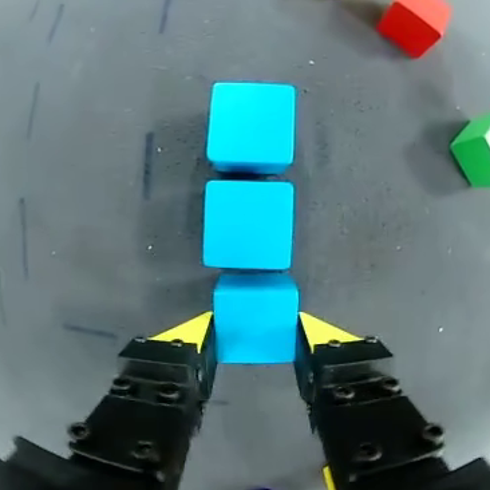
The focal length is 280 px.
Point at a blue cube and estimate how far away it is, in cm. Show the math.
Location: (252, 115)
Edge pixels: (210, 127), (294, 129)
Apparent size = sqrt((294 - 210)**2 + (129 - 127)**2) = 84 px
Actual size ~ 2.9 cm
Distance from the camera = focal length * actual size / apparent size = 280 * 2.9 / 84 = 9.7 cm
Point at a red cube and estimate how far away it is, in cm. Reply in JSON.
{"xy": [417, 19], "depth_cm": 10.0}
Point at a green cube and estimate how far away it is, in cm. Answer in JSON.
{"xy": [487, 149], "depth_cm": 10.0}
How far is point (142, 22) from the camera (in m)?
0.125
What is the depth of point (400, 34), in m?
0.117
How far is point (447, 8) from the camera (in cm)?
9.8
